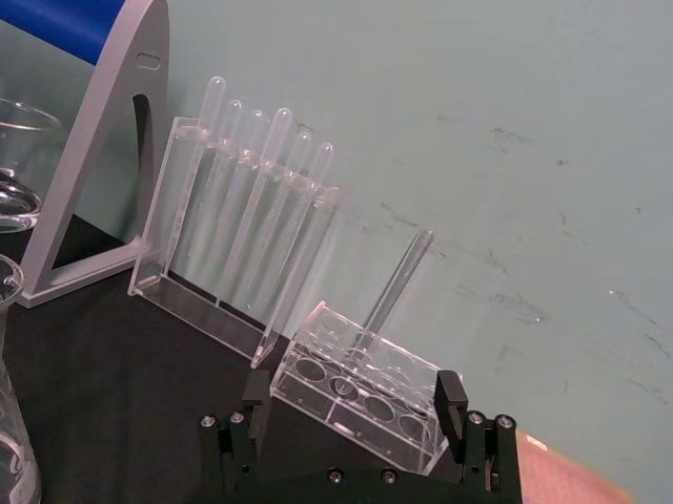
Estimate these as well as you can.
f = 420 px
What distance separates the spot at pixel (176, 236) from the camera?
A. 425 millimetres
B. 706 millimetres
A
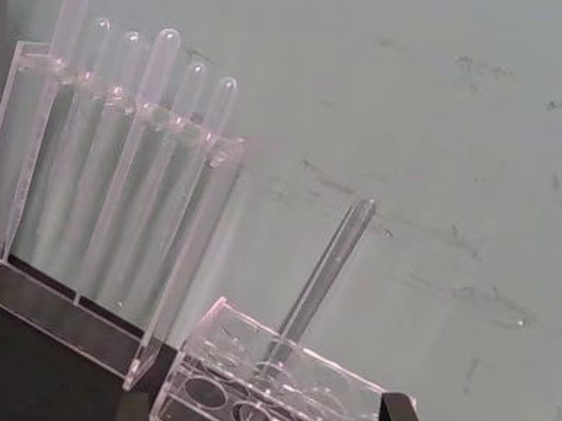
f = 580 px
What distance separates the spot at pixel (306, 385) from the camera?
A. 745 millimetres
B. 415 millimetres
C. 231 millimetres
B
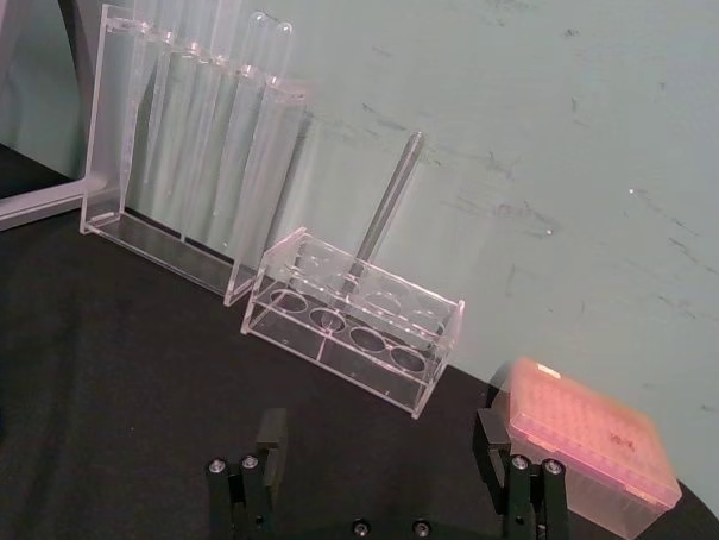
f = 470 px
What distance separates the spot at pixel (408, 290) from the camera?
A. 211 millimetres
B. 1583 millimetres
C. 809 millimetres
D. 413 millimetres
D
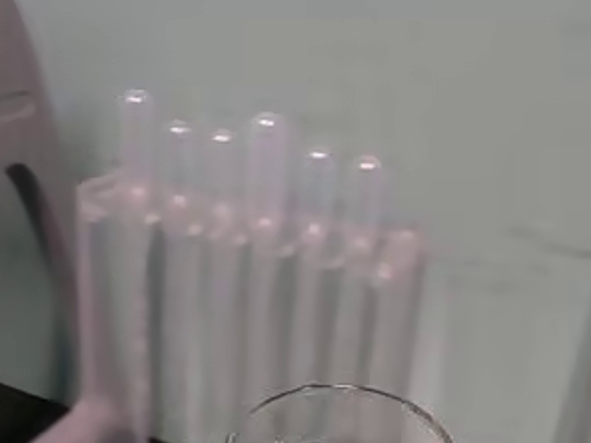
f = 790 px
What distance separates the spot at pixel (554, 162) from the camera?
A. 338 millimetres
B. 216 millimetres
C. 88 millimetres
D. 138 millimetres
A
